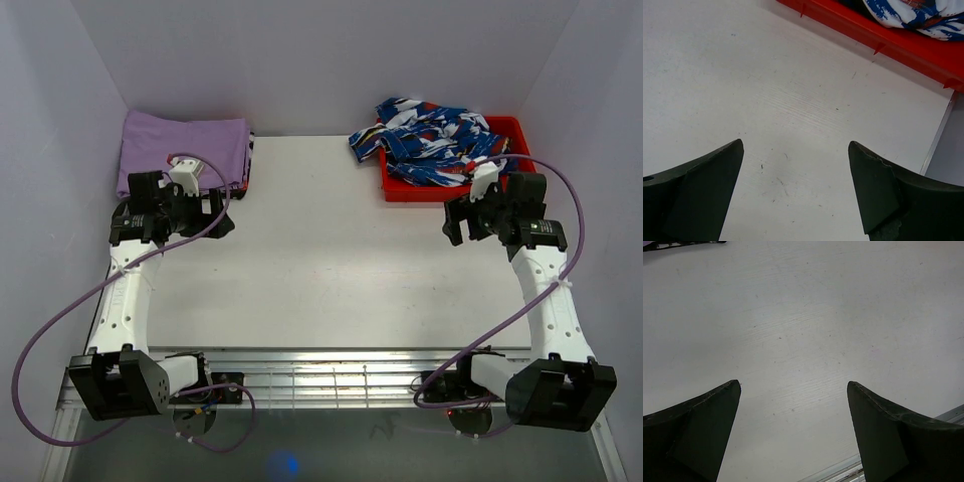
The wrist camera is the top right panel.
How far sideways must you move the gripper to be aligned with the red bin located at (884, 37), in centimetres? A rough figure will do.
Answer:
To be in line with the red bin located at (884, 37), the fingertips should slide 13 cm right.
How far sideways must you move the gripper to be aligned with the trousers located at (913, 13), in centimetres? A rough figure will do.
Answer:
To be in line with the trousers located at (913, 13), the fingertips should slide 18 cm right.
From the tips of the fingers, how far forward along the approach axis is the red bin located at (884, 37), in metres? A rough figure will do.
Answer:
In the gripper's forward direction, the gap from the tips to the red bin located at (884, 37) measures 0.20 m.
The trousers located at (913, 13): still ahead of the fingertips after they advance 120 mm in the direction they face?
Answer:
Yes
